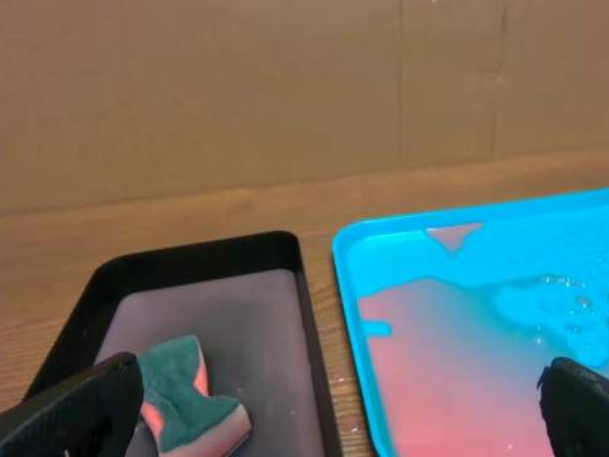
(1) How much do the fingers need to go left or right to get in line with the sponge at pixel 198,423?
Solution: Maybe 8.4 cm left.
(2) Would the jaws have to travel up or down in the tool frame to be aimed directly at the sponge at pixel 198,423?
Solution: Move down.
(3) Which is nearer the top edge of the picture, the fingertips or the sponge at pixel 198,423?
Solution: The fingertips are closer to the top edge than the sponge at pixel 198,423.
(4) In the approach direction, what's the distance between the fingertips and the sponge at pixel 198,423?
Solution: 9.4 cm in the pointing direction.
